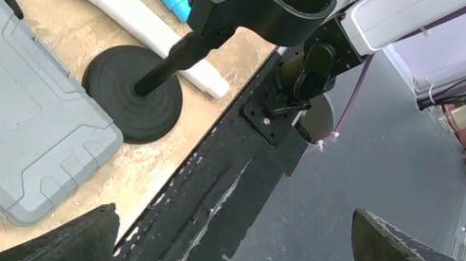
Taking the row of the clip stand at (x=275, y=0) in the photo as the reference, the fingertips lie below it.
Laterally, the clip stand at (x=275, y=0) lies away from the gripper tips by 20 mm right.
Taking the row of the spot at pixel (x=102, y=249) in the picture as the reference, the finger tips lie above it.
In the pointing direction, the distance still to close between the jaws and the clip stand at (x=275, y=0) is 163 mm.
